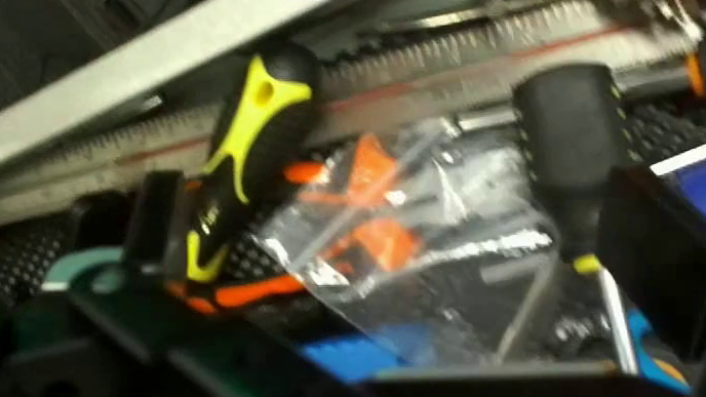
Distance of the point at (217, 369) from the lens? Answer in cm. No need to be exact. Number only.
8
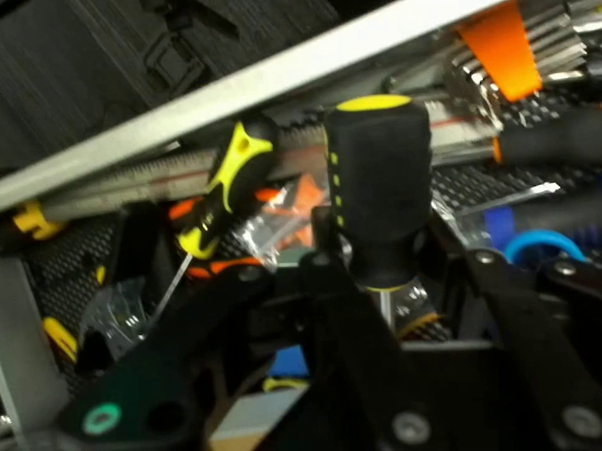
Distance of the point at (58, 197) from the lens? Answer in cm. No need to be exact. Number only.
36
